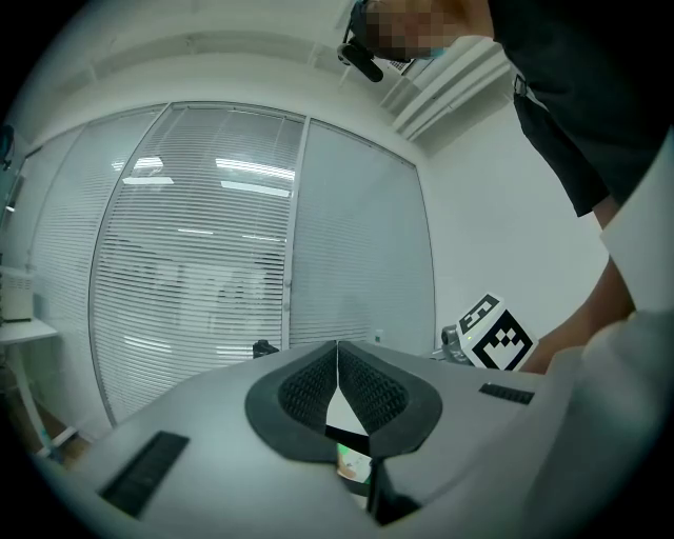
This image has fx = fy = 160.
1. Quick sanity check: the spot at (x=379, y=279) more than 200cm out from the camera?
No
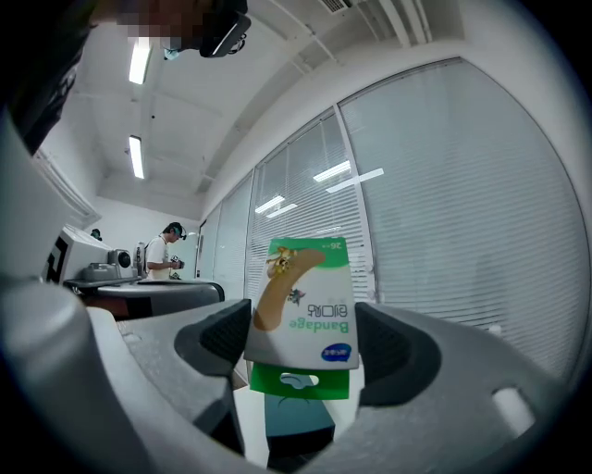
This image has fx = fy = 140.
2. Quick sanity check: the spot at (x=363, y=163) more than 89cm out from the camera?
No
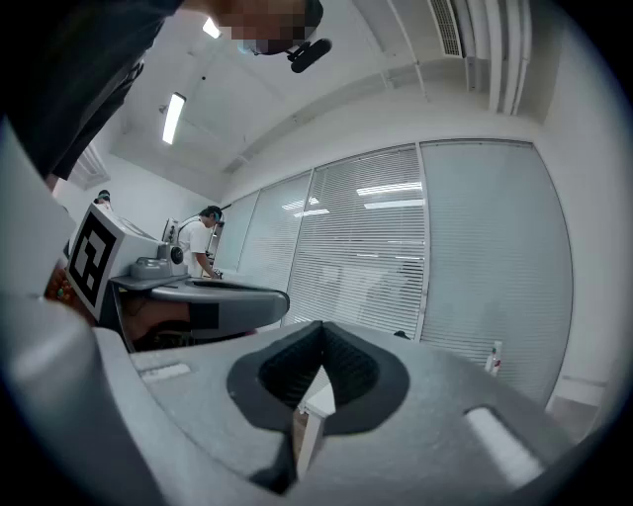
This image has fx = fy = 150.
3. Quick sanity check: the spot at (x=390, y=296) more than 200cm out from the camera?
No
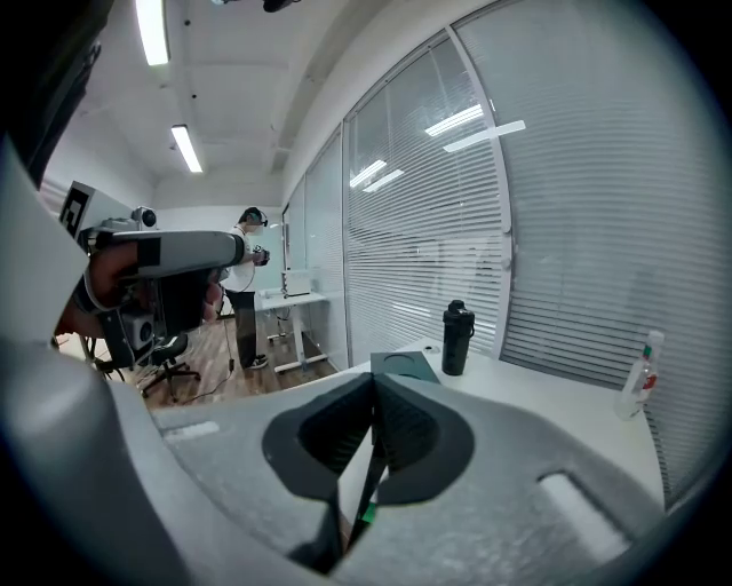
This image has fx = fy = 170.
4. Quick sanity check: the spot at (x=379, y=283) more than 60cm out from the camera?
Yes
